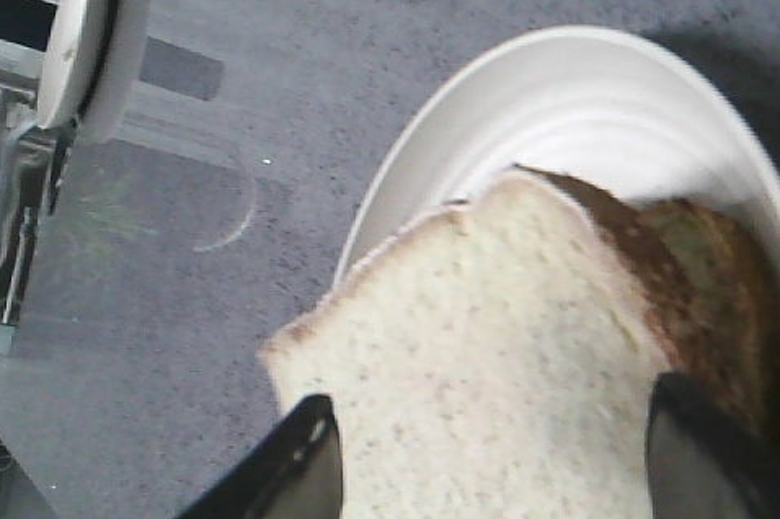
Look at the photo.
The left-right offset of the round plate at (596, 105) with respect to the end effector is 2.5cm right.
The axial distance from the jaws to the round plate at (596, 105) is 10.9cm.
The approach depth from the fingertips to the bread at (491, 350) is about 4.4cm.
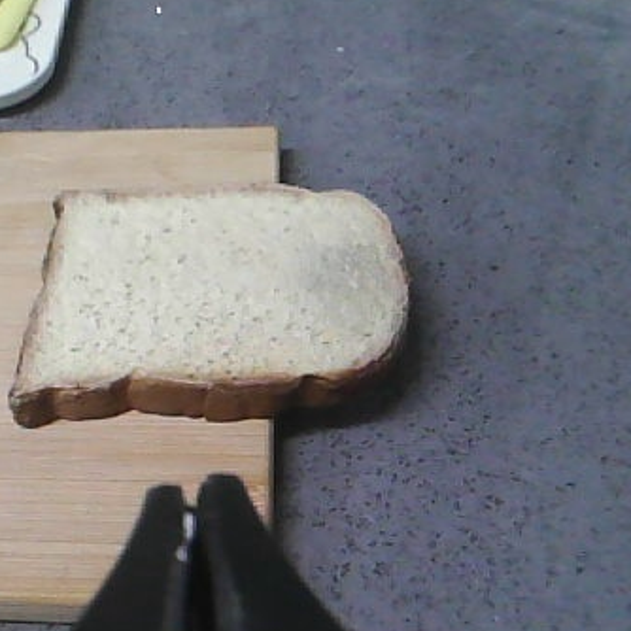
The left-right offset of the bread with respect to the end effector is 0.9cm right.
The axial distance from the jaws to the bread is 21.6cm.
